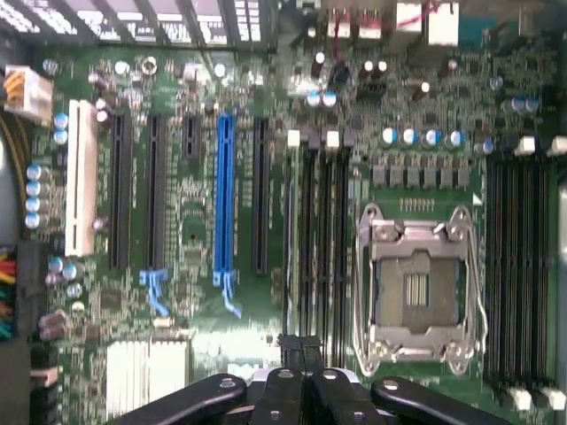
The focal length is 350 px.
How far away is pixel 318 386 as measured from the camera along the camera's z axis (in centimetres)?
9.5

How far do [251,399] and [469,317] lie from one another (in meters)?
0.17

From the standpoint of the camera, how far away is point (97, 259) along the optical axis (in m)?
0.21

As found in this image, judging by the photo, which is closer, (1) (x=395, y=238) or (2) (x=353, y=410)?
(2) (x=353, y=410)

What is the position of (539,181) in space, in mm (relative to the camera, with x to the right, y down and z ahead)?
(160, -22, 214)

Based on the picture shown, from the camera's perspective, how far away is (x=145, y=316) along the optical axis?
8.14 inches

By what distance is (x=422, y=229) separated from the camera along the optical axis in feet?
0.69

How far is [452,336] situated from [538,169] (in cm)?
11.6

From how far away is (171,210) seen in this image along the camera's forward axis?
0.684ft

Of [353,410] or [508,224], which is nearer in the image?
[353,410]

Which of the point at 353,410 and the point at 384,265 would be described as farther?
the point at 384,265

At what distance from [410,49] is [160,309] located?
0.684ft

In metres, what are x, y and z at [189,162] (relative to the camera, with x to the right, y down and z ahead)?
(-0.056, -0.033, 0.209)

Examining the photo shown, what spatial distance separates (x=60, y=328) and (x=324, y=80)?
0.22 m

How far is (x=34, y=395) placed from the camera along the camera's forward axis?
195 millimetres

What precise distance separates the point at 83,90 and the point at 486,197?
0.26 meters

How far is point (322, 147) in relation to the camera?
207 millimetres

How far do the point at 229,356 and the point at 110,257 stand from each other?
91 millimetres

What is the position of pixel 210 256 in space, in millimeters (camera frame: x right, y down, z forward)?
(-43, 24, 209)

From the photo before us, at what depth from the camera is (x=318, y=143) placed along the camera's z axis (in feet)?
0.63

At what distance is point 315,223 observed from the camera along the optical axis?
0.689 ft
